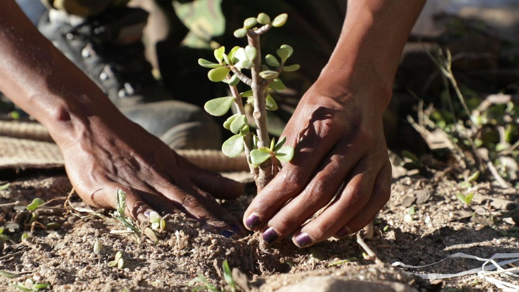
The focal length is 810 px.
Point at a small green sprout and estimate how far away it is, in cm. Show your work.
Pixel: (254, 95)
Endpoints: (249, 17), (259, 187)
Size in the image = √((259 − 249)² + (187 − 17)²) = 170 px
Real size ≈ 15.0 cm
Depth = focal length × real size ÷ size in the image = 810 × 15.0 ÷ 170 = 71.5 cm
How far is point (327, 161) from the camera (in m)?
0.752
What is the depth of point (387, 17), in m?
0.894
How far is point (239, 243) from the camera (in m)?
0.792
